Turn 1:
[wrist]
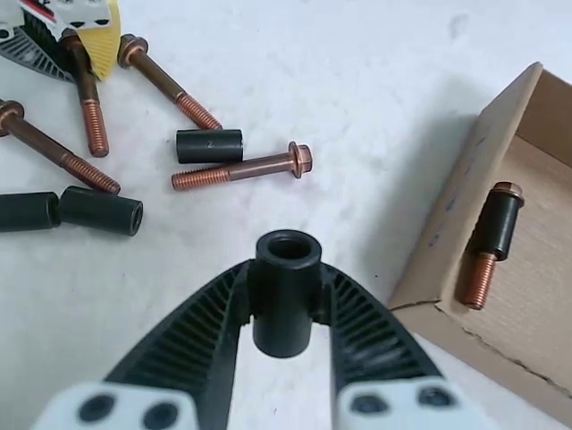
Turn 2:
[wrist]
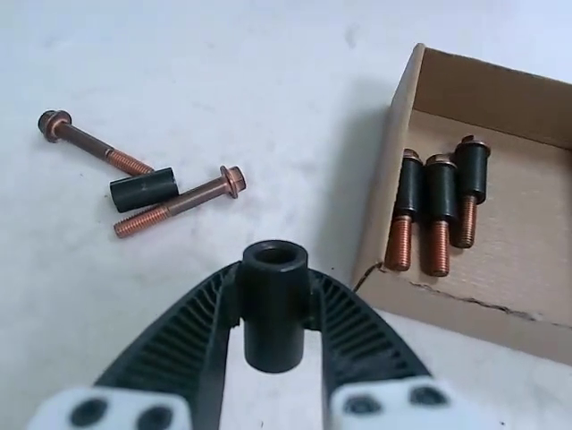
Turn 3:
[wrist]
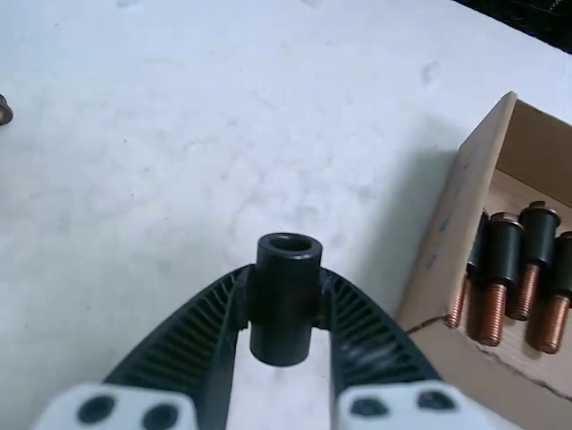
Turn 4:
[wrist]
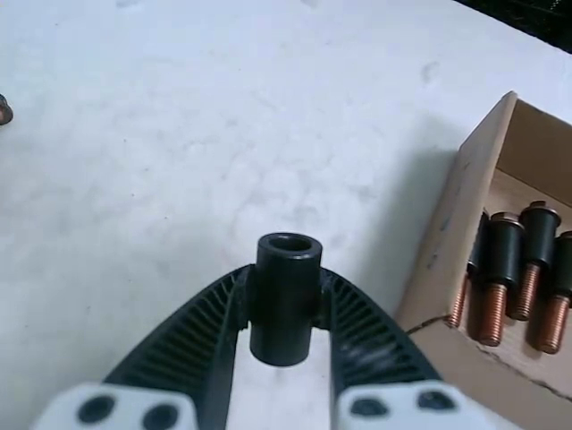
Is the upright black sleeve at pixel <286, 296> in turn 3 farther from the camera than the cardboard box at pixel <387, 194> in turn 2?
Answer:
no
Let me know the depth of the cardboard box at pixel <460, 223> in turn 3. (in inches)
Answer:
7.3in
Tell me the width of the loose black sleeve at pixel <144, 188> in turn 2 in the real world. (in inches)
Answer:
0.7in
